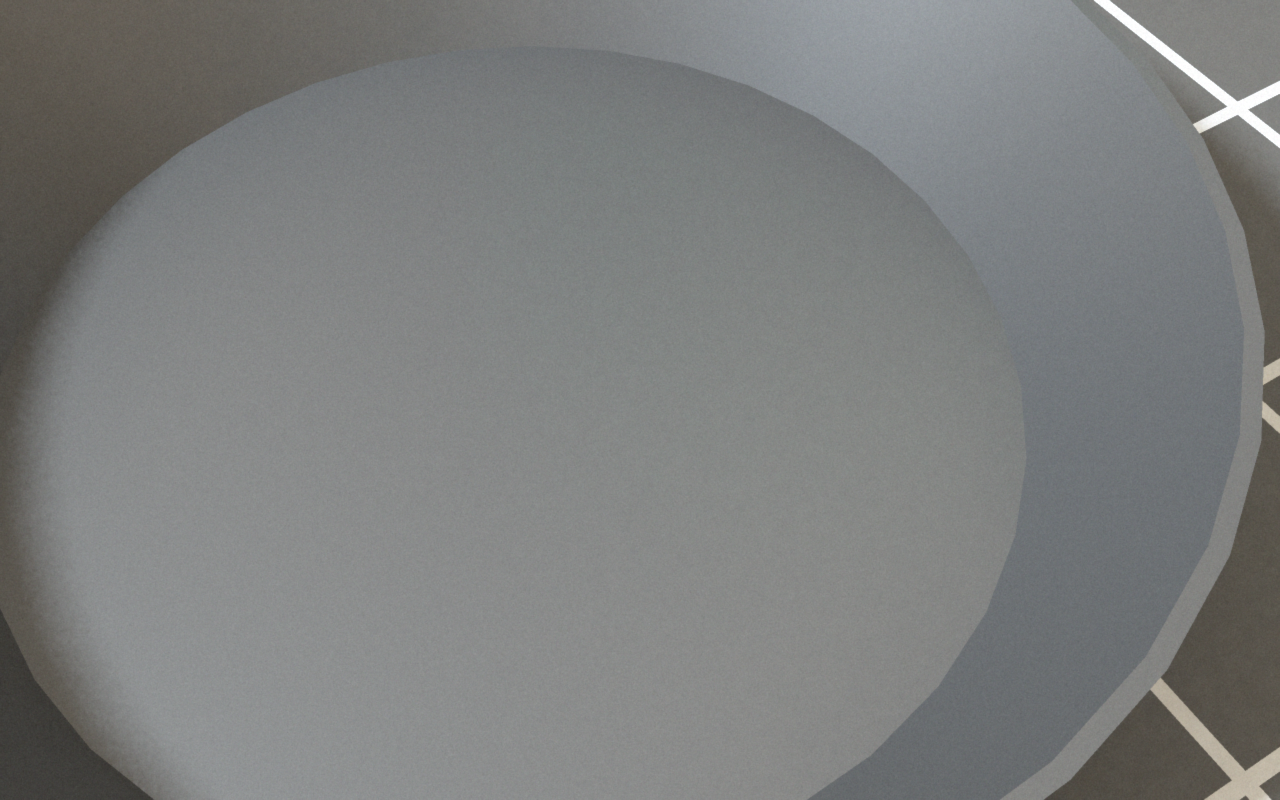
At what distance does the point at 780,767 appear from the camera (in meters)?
0.224

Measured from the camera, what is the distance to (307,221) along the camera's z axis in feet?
0.960

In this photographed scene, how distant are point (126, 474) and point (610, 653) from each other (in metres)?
0.091

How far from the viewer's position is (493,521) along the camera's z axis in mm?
251

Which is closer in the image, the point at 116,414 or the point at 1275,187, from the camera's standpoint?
the point at 116,414

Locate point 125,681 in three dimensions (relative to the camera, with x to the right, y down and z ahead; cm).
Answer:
(-8.1, 4.4, 23.3)

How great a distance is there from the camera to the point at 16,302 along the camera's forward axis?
10.89 inches

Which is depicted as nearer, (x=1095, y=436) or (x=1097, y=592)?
(x=1097, y=592)

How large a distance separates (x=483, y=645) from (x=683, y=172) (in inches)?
4.42

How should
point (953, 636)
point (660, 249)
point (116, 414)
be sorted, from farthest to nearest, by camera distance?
point (660, 249) → point (116, 414) → point (953, 636)

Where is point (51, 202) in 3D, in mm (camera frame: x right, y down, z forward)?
(-114, -38, 285)

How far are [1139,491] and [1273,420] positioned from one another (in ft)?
0.196

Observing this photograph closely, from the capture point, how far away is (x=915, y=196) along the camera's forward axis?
29.7cm

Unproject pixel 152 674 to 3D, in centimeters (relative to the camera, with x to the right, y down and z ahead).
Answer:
(-7.7, 4.3, 23.4)

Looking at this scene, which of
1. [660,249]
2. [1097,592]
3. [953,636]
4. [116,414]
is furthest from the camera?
[660,249]

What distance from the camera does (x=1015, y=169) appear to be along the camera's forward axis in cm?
27.9

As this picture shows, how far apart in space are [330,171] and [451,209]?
28 millimetres

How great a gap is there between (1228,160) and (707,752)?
174 mm

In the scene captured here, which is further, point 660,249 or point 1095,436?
point 660,249

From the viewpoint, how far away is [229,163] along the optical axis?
0.992ft

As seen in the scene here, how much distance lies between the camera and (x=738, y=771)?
22.4 cm

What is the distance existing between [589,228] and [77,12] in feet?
0.353

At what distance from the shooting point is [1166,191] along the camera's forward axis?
249mm
